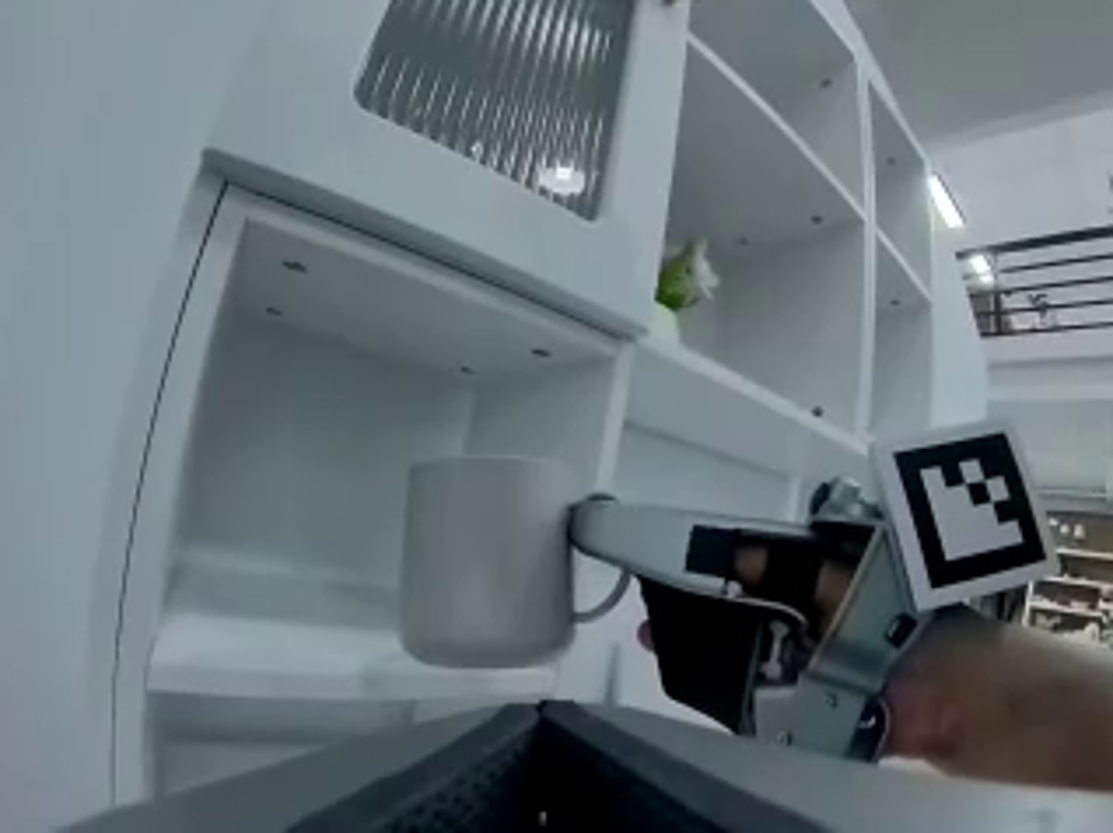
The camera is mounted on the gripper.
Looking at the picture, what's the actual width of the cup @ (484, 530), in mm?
The real width of the cup @ (484, 530) is roughly 81 mm.
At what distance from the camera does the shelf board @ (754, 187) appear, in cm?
The distance between the lens and the shelf board @ (754, 187) is 61.9 cm.
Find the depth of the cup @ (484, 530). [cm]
From the lens, the cup @ (484, 530) is about 23.8 cm away.
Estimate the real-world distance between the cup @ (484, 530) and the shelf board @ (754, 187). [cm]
As the crow flies, the cup @ (484, 530) to the shelf board @ (754, 187) is 61.5 cm.
